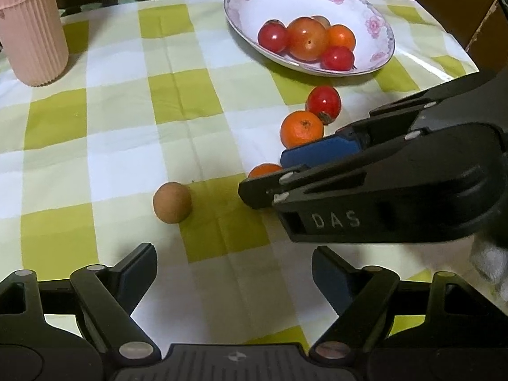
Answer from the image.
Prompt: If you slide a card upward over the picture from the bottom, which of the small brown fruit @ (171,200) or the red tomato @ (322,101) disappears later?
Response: the red tomato

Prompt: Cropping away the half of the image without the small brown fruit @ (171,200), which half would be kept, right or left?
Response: left

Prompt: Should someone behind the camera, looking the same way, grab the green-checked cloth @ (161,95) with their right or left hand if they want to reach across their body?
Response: right

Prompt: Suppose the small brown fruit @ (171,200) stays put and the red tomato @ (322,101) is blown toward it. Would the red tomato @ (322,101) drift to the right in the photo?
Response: no

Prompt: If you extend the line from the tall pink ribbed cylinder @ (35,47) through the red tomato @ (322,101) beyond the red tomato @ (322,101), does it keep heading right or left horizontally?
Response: right

